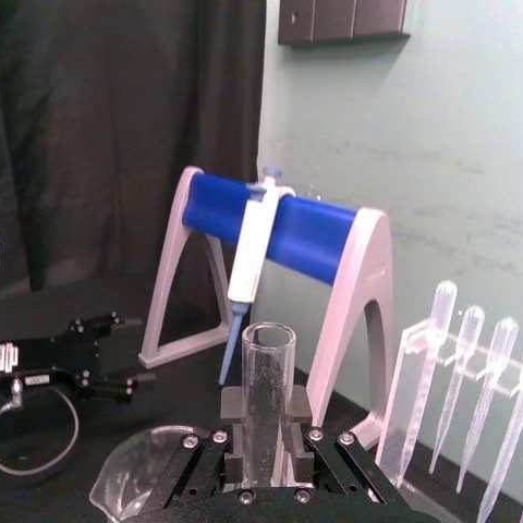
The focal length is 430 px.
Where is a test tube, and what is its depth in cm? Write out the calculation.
Position in the image: (269, 342)
Endpoints: (243, 405), (288, 405)
Size in pixels = 288 - 243 = 45 px
Physical size ~ 1.5 cm
Distance = focal length * physical size / size in pixels = 430 * 1.5 / 45 = 14.3 cm
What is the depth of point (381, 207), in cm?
79.7
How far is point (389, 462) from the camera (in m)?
0.40
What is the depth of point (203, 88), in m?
0.87
